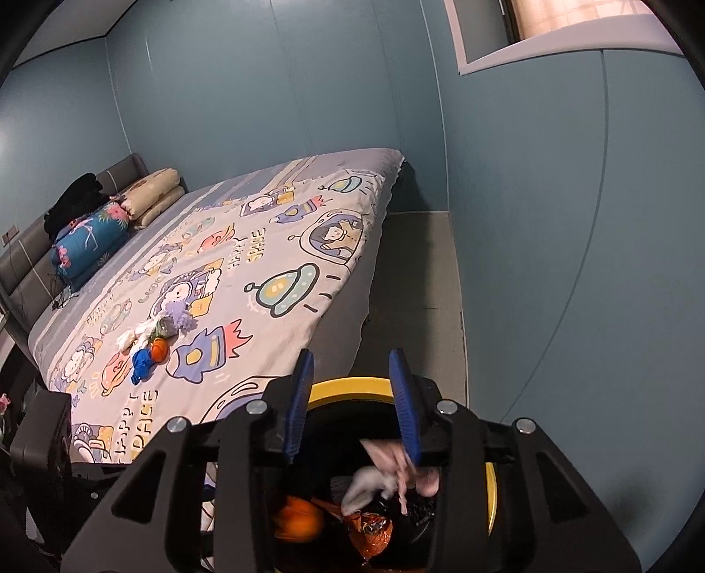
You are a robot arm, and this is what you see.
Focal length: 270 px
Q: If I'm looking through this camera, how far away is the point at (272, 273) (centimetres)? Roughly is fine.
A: 62cm
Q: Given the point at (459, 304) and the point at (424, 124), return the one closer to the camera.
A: the point at (459, 304)
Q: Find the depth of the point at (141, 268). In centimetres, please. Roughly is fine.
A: 92cm
